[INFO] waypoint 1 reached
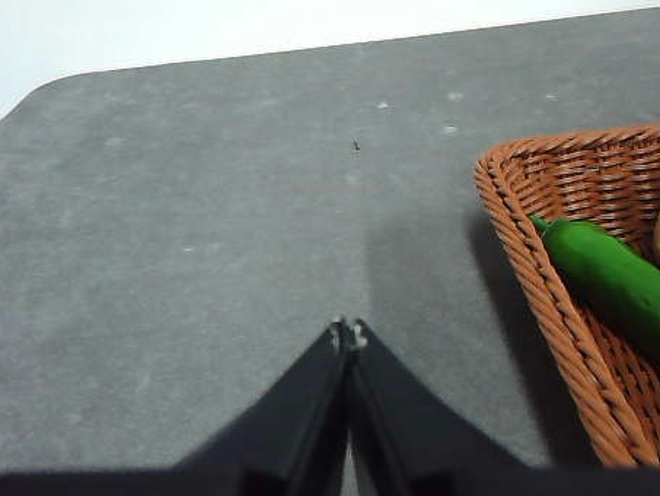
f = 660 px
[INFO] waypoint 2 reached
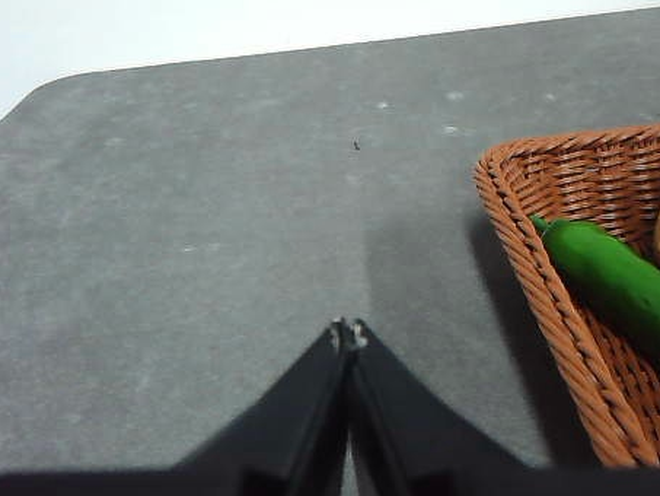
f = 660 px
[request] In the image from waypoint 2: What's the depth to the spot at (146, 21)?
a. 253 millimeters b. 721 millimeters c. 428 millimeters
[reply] b
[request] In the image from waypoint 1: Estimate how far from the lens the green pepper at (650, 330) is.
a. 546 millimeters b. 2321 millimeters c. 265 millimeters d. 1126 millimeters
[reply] c
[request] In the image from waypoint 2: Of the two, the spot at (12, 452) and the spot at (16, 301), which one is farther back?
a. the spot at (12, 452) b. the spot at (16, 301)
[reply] b
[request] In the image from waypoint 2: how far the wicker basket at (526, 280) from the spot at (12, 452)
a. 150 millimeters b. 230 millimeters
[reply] b
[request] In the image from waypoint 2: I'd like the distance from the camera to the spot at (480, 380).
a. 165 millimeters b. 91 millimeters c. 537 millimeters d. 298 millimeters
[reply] d
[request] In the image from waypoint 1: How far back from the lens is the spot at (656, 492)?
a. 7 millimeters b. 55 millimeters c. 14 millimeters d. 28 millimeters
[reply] b
